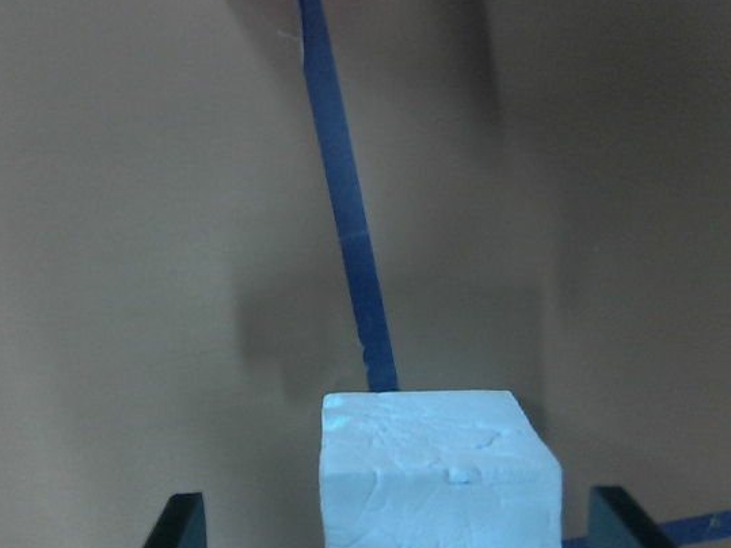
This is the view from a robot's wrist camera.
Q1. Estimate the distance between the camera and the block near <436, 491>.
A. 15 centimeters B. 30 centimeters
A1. A. 15 centimeters

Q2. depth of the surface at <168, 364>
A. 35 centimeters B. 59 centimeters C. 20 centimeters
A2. C. 20 centimeters

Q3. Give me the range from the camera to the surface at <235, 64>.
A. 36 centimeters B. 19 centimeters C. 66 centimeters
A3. B. 19 centimeters

